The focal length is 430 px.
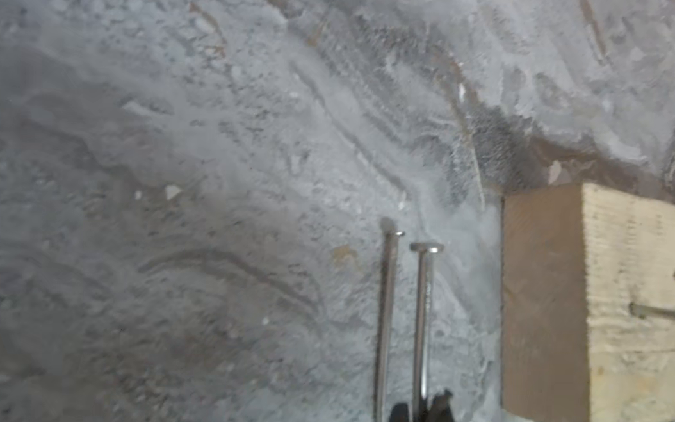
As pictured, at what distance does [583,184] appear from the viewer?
13.4 centimetres

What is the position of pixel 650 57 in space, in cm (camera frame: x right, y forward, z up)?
(19.4, 23.1, 8.9)

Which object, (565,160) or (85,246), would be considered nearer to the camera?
(85,246)

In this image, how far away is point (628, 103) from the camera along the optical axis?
0.215 m

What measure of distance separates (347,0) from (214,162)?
6.9cm

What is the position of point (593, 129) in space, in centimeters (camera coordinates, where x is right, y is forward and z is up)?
(13.2, 20.0, 3.9)

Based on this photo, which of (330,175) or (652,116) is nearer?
(330,175)

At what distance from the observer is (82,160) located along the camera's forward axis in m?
0.115

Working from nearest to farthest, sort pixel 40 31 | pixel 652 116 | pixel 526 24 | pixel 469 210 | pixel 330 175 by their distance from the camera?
pixel 40 31 < pixel 330 175 < pixel 469 210 < pixel 526 24 < pixel 652 116

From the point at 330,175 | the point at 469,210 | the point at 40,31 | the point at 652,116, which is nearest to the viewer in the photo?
the point at 40,31

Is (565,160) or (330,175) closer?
(330,175)

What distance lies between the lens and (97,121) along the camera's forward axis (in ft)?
0.382

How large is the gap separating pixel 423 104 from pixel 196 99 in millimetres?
77

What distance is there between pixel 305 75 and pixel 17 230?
7.8 cm

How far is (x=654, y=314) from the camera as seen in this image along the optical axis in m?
0.142

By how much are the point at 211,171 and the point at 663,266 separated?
164mm

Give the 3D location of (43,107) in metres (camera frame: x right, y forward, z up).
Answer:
(-0.066, 0.113, 0.023)

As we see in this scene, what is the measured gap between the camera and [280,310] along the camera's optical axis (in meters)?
0.130

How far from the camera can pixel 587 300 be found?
12.9 centimetres

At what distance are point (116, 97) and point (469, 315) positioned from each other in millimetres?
127

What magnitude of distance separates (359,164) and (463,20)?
3.09 inches

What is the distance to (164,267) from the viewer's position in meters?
0.120

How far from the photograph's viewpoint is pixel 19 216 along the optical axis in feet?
0.360
